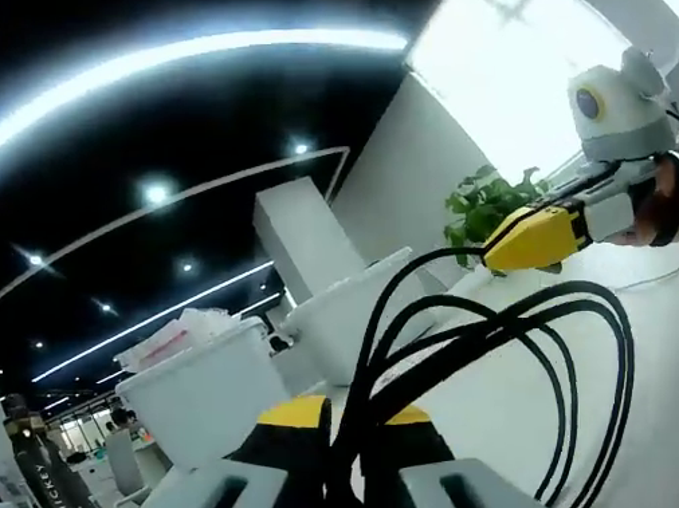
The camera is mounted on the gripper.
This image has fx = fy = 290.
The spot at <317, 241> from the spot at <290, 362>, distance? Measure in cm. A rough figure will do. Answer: Best guess: 230 cm.
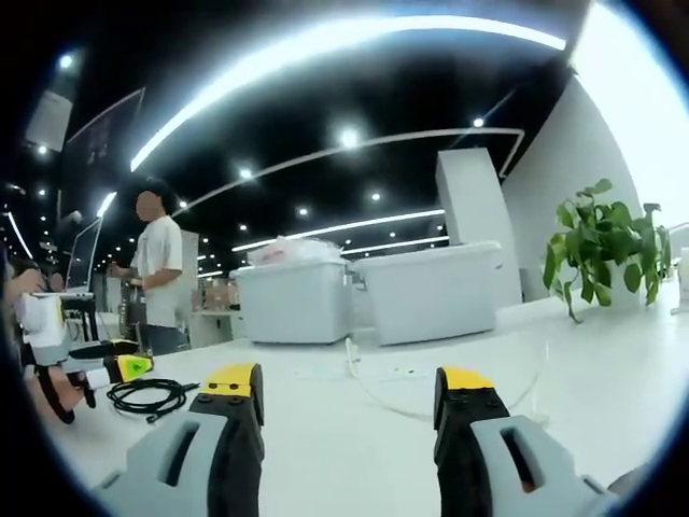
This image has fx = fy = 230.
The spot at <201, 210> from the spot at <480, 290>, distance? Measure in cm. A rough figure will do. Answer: Best guess: 505 cm.
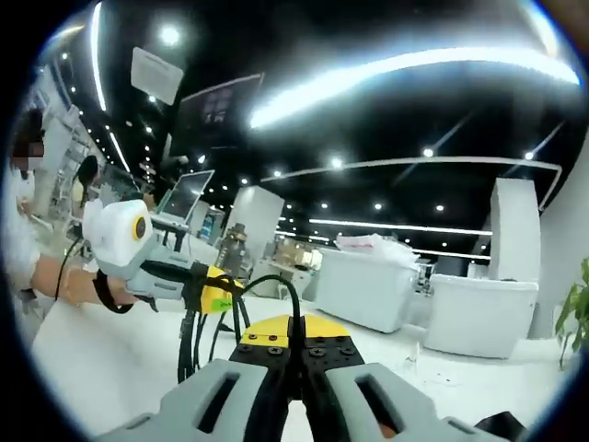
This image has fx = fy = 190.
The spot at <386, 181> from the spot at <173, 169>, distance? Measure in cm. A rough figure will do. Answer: Best guess: 357 cm.
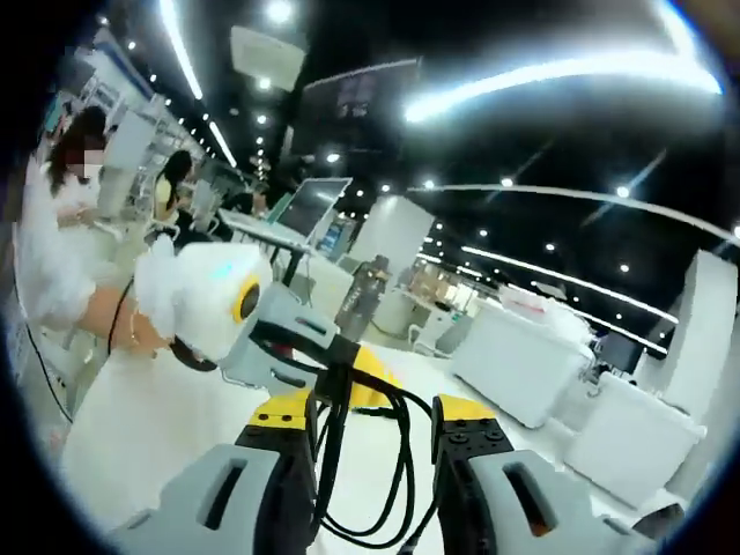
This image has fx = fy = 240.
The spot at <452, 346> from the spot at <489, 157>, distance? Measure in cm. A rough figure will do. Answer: Best guess: 249 cm.
